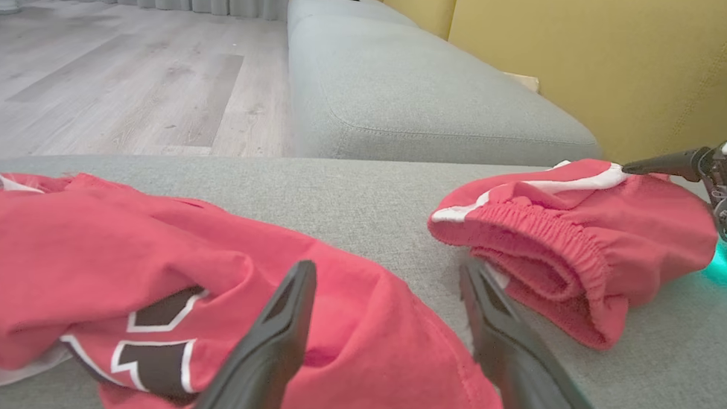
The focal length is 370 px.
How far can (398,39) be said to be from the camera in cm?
104.7

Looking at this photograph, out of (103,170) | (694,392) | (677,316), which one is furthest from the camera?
(103,170)

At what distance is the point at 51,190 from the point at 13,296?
0.394 ft

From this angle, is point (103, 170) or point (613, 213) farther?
point (103, 170)

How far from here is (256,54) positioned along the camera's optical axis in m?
2.27

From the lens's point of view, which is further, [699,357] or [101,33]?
[101,33]

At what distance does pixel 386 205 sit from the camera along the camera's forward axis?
0.30 metres

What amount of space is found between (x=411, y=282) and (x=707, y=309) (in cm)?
21.3

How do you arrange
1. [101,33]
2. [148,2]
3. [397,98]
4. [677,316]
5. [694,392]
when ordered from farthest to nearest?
[148,2] → [101,33] → [397,98] → [677,316] → [694,392]

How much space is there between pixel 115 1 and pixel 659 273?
3.99 m

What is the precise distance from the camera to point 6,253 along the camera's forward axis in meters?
0.15

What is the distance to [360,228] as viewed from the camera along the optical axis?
269 mm

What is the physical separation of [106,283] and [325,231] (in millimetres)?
139

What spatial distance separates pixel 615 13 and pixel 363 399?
3.086 feet

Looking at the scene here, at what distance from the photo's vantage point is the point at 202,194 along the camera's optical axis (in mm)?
297

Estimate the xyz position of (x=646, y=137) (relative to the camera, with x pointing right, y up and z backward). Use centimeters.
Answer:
(53.9, 13.0, -66.5)

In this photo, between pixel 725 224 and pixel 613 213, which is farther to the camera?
pixel 725 224

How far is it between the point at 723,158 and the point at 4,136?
61.93 inches

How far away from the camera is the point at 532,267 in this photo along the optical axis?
0.20 metres

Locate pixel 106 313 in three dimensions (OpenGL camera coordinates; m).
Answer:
(-0.098, -0.042, -0.139)

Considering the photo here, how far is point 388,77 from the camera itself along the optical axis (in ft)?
2.40

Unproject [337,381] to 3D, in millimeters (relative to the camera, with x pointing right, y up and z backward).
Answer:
(-9, -64, -126)

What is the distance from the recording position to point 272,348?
72 mm
